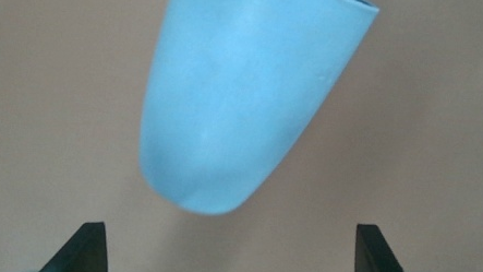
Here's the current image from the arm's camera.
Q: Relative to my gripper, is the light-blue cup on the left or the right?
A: right
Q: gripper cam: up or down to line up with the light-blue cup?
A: up
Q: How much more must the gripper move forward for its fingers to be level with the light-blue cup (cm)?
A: 4.9 centimeters
